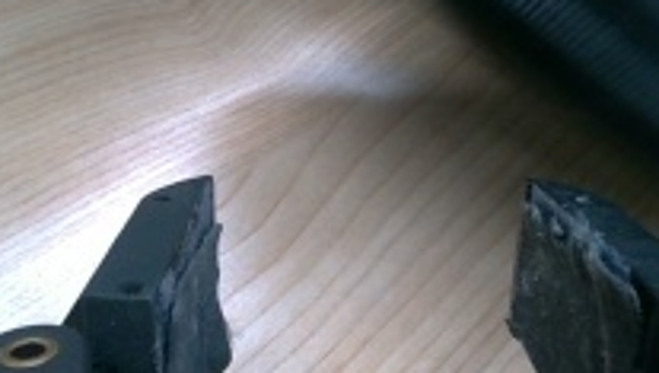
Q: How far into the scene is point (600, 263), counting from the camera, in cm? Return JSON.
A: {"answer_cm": 8.3}
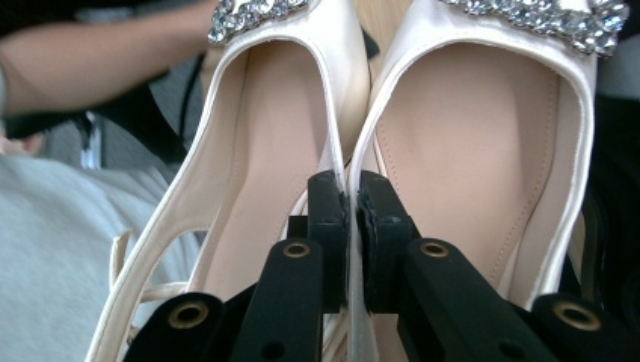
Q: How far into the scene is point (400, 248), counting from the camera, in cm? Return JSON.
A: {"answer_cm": 7.6}
